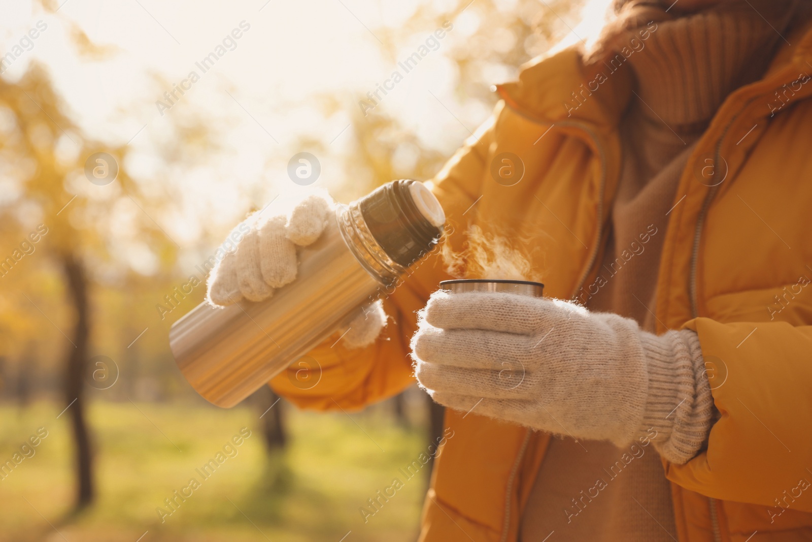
Operator: Quick one: depth of the ribbed cuff @ 676,394, in cm? A rough figure will do. Number only.
Robot: 43
Operator: Would the thermos cap @ 404,219 be more than 24 cm from the camera in this shot?
Robot: yes
Operator: How far do you reckon the ribbed cuff @ 676,394 is from the thermos cap @ 404,219, in cm? A rough figure will do. Number only.
Robot: 21
